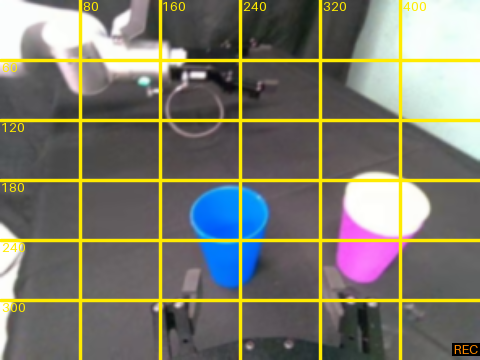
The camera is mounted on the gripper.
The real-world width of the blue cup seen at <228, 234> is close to 6 centimetres.
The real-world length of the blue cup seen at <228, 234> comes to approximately 9 centimetres.
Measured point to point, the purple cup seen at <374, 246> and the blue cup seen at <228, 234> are 13 centimetres apart.
